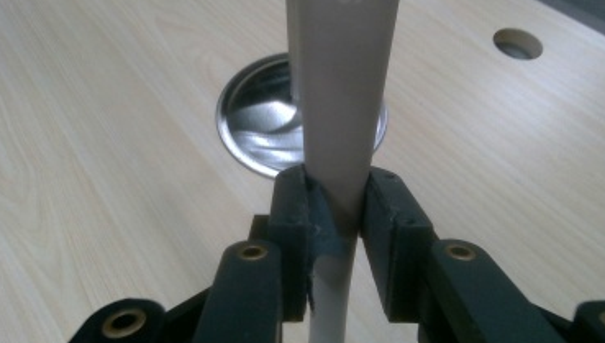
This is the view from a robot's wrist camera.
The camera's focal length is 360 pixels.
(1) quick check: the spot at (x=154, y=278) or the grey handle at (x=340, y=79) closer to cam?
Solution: grey handle at (x=340, y=79)
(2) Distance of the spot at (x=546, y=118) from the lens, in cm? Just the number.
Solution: 31.7
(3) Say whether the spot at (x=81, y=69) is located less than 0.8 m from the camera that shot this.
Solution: Yes
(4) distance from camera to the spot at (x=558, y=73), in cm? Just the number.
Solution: 34.8
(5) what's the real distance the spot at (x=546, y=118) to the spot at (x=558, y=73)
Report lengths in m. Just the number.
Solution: 0.067
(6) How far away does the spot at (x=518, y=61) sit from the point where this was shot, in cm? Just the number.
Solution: 35.5
